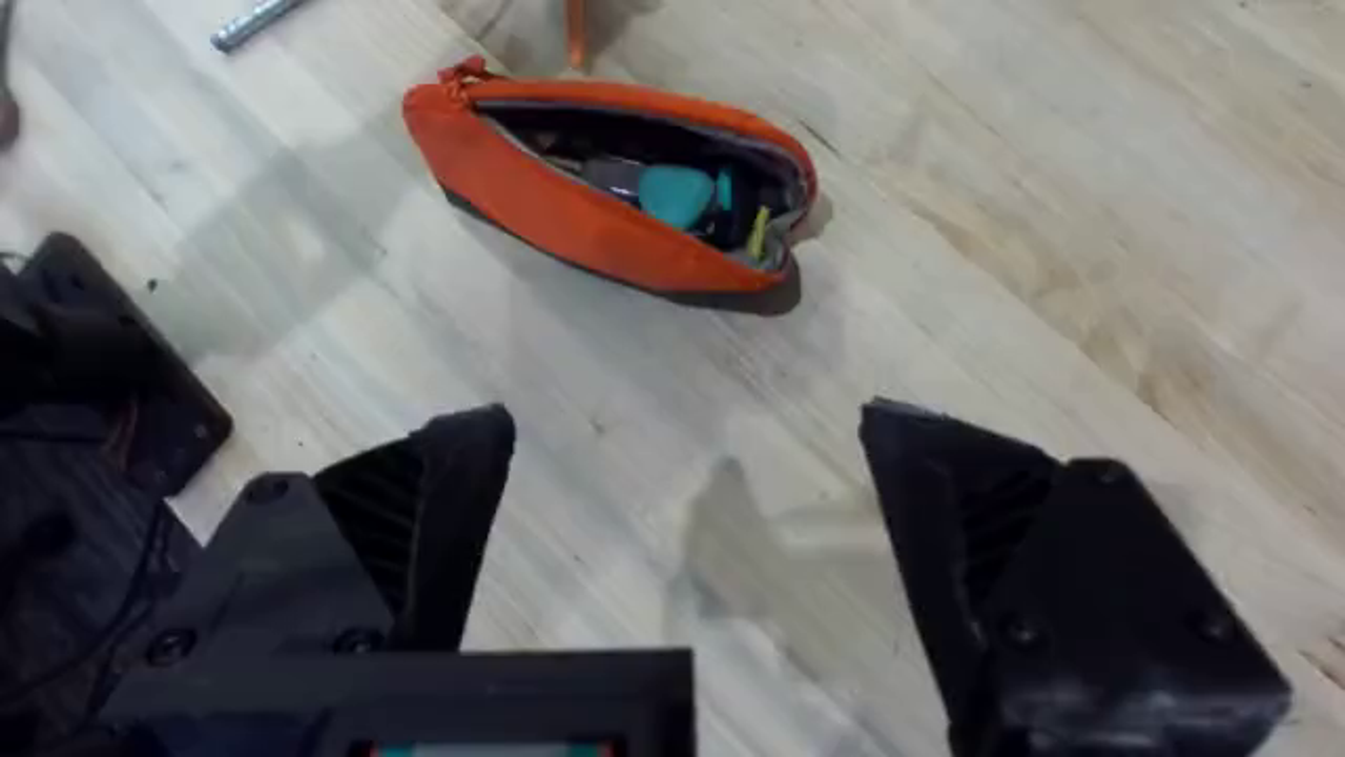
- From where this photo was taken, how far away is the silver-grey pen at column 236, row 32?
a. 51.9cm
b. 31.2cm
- a. 51.9cm
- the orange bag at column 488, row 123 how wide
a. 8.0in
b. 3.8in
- b. 3.8in
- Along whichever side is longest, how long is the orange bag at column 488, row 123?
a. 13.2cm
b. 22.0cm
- b. 22.0cm
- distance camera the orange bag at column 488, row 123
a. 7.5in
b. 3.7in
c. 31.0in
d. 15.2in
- d. 15.2in
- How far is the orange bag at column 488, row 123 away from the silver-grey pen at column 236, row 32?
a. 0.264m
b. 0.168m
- a. 0.264m
